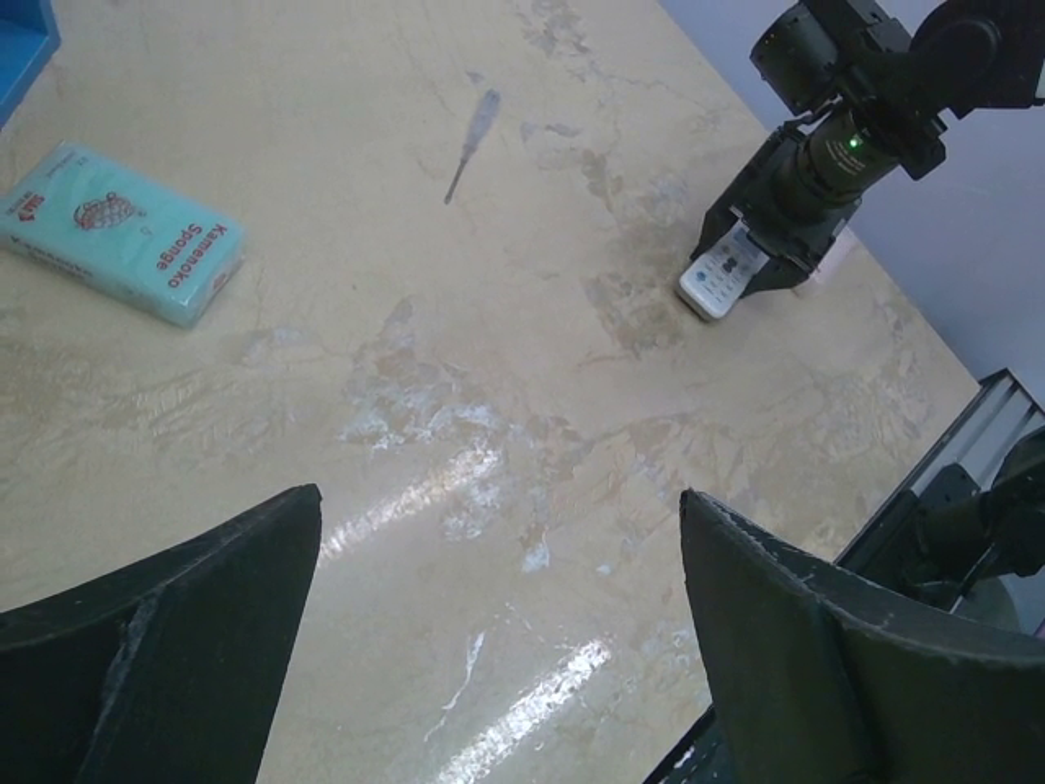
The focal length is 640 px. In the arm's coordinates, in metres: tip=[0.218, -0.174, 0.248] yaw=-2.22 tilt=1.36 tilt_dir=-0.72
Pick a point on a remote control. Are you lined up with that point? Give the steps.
Remote control: at (712, 285)
Going straight down, the gripper lands at: (360, 644)
Gap right in the picture ~ 0.255 m
Gap up in the picture ~ 0.299 m
Picture right, in the arm's axes = (cos(yaw), sin(yaw)) = (cos(-2.22), sin(-2.22)) = (-0.605, -0.797)
Picture up, in the arm's axes = (-sin(yaw), cos(yaw)) = (0.797, -0.605)
Move = gap right * picture right + gap up * picture up = 0.255 * (-0.605, -0.797) + 0.299 * (0.797, -0.605) = (0.084, -0.384) m
Target = tip + move = (0.218, -0.174) + (0.084, -0.384) = (0.302, -0.558) m
Distance to move = sqrt(0.084**2 + (-0.384)**2) = 0.393 m
Lined up (within 0.02 m)? 0.393 >= 0.02, so no
